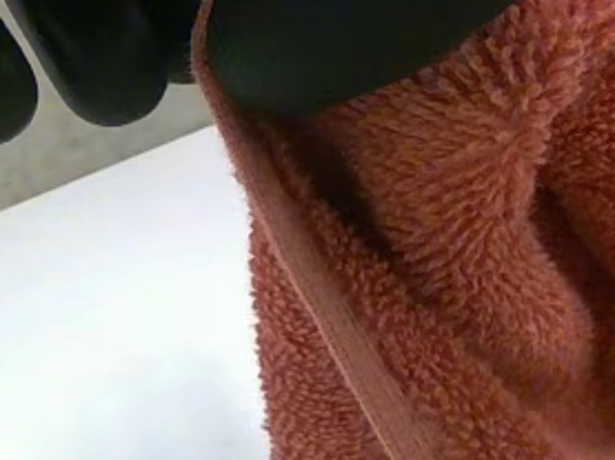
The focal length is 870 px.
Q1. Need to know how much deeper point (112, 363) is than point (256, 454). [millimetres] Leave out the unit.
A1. 87

